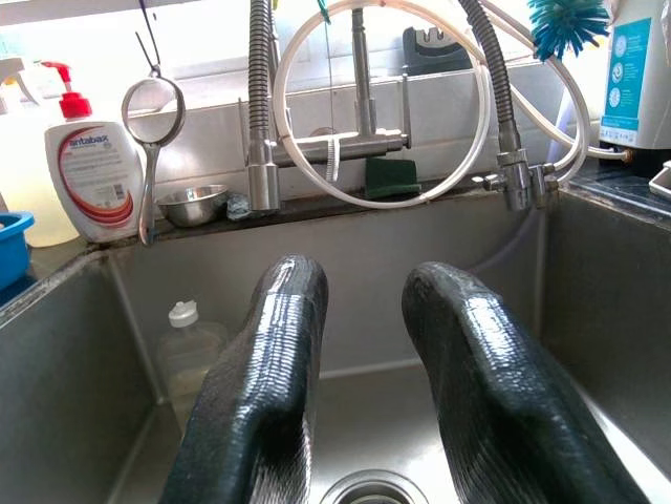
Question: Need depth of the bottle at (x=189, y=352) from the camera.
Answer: 0.454 meters

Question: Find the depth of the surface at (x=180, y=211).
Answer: 0.473 meters

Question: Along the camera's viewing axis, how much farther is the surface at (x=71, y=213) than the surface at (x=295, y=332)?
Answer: 0.397 meters

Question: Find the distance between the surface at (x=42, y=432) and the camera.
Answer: 0.343 meters

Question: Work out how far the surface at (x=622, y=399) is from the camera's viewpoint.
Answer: 0.399 meters

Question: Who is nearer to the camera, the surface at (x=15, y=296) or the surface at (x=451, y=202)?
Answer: The surface at (x=15, y=296)

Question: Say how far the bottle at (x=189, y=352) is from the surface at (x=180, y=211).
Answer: 0.155 meters

